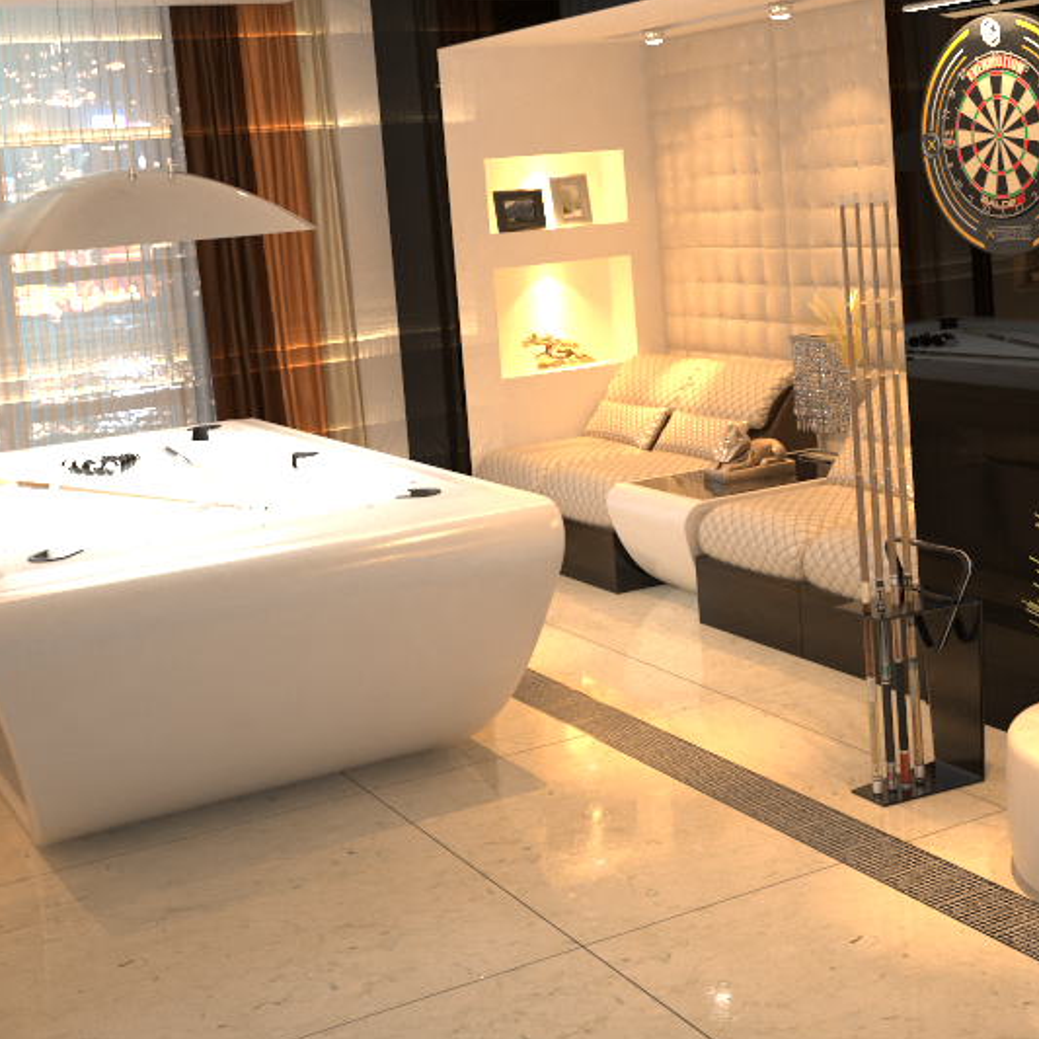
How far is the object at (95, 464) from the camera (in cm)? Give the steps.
Edges: (65, 469), (139, 458)
Physical span ≈ 27.2 cm
Apparent span = sqrt((139 - 65)^2 + (469 - 458)^2) = 75 px
Focal length ≈ 1730 px
Distance = focal length * physical span / apparent span = 1730 * 27.2 / 75 = 627.4 cm
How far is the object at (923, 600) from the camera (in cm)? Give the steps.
Edges: (931, 541), (938, 649)
Physical span ≈ 29.3 cm
Apparent span = sqrt((938 - 931)^2 + (649 - 541)^2) = 108 px
Distance = focal length * physical span / apparent span = 1730 * 29.3 / 108 = 469.3 cm
